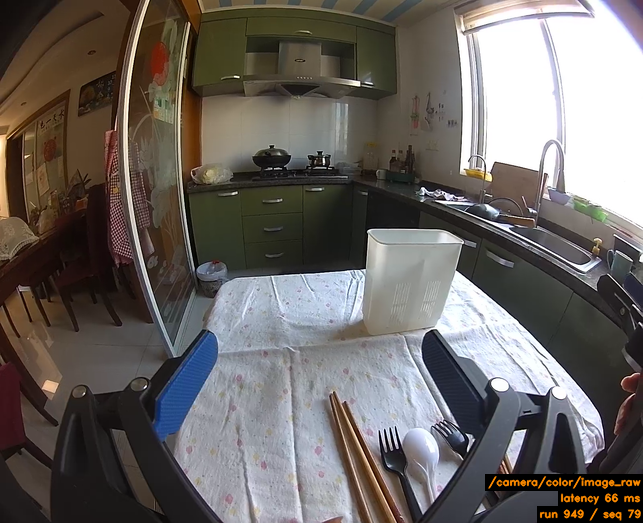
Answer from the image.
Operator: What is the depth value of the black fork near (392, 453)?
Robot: 7.8 in
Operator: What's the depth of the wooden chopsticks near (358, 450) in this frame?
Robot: 7.9 in
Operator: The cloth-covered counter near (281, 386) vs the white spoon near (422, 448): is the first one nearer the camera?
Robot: no
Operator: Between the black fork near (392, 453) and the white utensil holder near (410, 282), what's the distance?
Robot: 9.2 in
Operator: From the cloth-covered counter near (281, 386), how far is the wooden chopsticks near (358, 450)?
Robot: 5.0 in
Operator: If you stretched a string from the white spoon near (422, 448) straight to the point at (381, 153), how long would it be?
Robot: 100.5 in
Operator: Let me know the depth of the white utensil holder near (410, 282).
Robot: 13.4 in
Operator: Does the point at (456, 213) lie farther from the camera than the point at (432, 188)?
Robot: no
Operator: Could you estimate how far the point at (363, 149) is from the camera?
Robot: 92.0 in
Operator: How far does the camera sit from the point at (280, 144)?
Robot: 83.9 in
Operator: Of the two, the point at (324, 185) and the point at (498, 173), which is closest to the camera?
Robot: the point at (498, 173)
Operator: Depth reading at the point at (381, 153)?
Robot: 90.7 in
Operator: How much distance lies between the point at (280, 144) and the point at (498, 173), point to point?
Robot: 73.1 in
